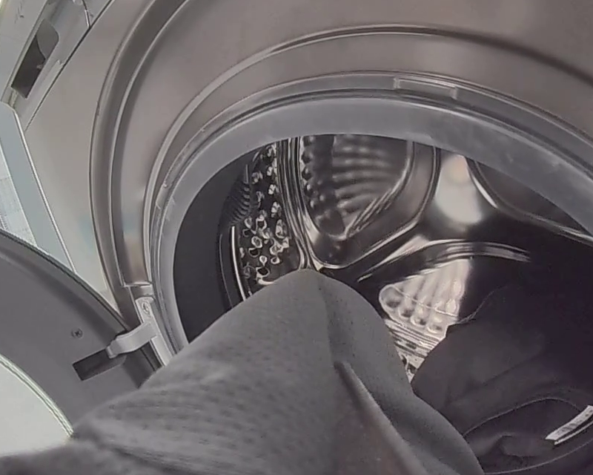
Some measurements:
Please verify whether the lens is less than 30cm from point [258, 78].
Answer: yes
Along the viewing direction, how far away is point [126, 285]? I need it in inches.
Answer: around 12.6in
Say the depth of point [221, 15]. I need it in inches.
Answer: around 5.9in
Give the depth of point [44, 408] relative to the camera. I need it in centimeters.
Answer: around 26.8cm
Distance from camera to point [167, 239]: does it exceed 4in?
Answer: yes
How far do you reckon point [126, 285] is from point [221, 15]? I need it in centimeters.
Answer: around 24.7cm
